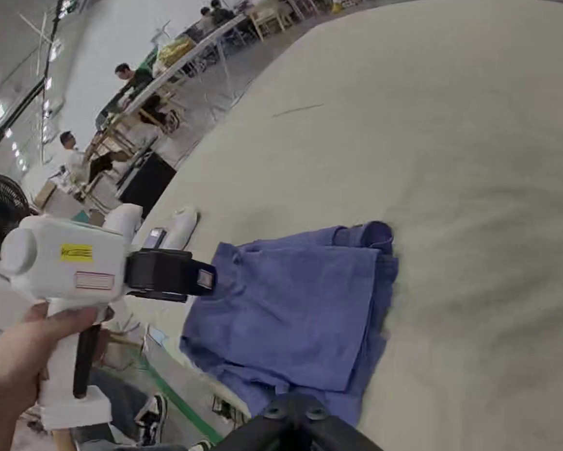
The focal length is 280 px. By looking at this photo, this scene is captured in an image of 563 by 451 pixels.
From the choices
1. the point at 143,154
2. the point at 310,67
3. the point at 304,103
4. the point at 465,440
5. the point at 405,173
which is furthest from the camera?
the point at 143,154

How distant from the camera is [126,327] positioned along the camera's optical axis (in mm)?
1421

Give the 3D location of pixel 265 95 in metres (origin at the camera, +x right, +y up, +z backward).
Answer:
(-0.052, 0.411, -0.818)

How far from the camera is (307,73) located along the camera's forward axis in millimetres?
756

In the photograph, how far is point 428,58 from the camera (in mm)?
495

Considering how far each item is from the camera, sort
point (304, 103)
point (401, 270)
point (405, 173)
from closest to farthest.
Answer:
1. point (401, 270)
2. point (405, 173)
3. point (304, 103)

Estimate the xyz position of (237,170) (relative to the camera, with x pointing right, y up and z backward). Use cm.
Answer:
(-9.7, 12.3, -60.1)

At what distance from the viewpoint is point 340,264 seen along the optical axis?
28.3 cm

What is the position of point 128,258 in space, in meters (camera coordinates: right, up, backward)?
(-0.148, -0.027, -0.239)

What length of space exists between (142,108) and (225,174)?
11.531 feet

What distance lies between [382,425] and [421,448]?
0.143 ft

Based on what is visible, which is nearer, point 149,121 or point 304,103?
point 304,103

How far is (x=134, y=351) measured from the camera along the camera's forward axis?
1224 millimetres

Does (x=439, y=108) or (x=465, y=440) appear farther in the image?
(x=439, y=108)

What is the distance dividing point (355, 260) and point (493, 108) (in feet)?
1.111

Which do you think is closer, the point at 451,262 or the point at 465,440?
the point at 465,440

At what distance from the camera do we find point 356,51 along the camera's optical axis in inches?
27.61

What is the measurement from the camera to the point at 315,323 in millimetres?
268

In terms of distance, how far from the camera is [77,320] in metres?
0.196

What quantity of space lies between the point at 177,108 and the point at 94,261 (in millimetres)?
4079

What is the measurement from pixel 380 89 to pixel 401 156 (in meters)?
0.227

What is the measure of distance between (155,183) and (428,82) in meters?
1.591

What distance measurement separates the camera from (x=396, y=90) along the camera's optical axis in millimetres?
471
